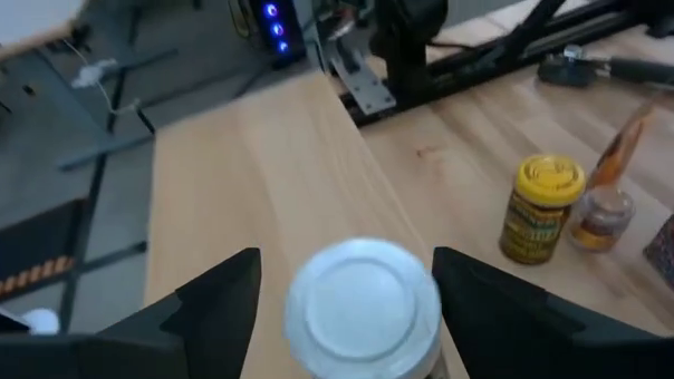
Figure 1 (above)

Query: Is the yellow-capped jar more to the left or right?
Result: right
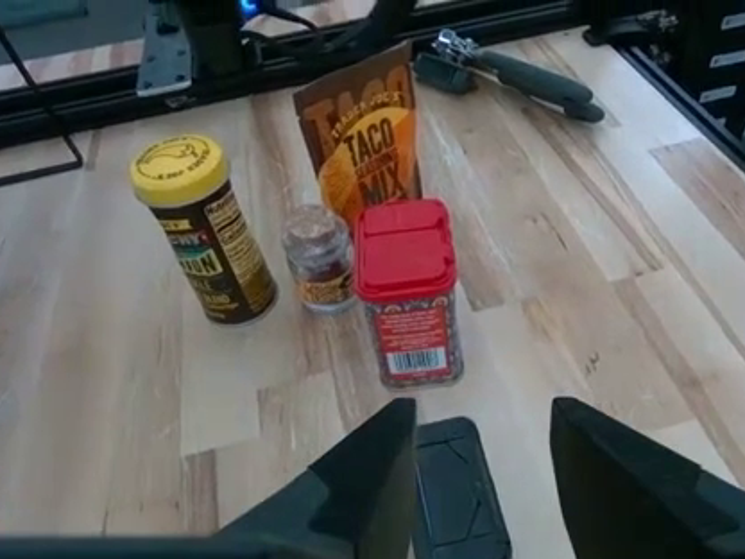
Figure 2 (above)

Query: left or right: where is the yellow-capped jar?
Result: left
